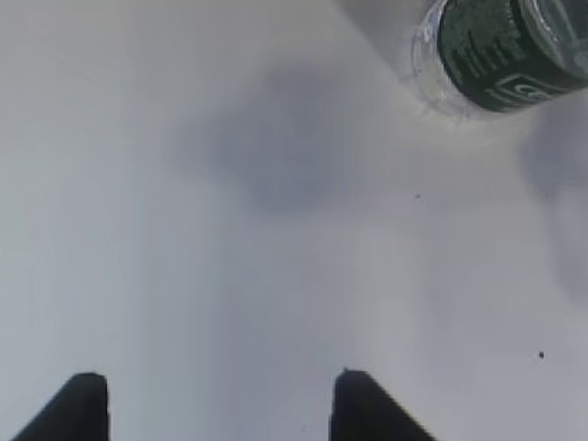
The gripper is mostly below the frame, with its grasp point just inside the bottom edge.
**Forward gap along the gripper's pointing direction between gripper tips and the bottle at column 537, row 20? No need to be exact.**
15 cm

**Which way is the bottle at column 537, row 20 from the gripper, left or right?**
right

